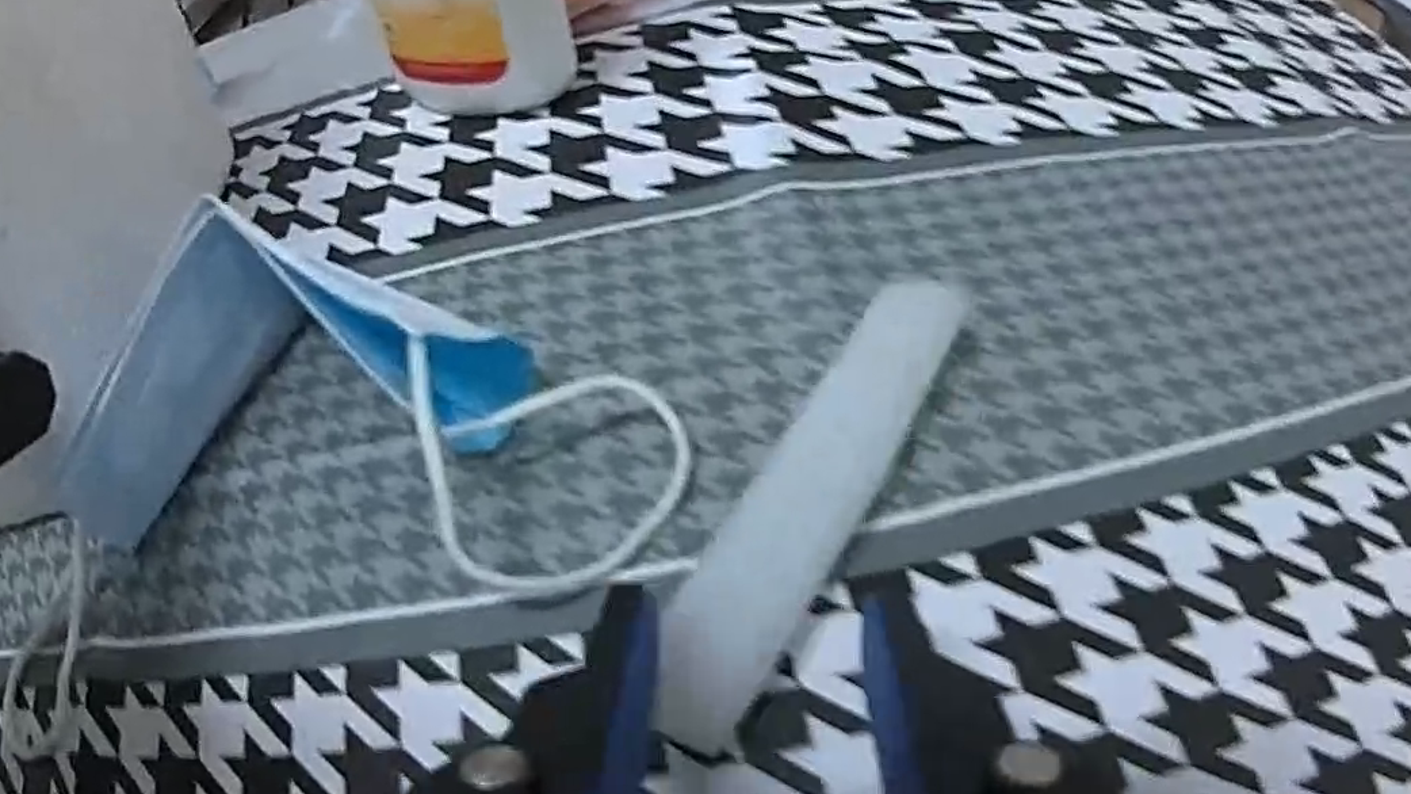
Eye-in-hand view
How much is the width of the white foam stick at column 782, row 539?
Best guess: 21 millimetres.
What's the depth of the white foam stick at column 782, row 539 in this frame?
About 143 millimetres from the camera.
